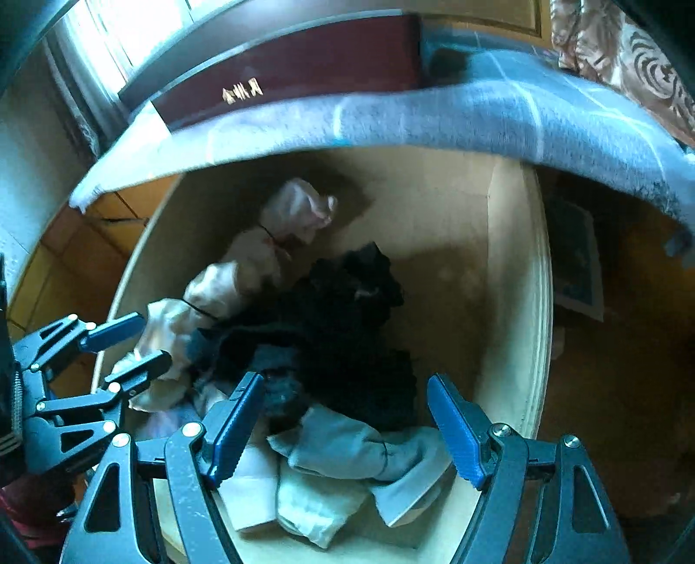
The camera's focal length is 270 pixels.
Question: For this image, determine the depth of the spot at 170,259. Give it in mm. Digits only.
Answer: 206

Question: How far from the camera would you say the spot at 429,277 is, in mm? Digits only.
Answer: 252

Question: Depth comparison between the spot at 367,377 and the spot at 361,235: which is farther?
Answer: spot at 361,235

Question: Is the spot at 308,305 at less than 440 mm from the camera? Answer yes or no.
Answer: yes

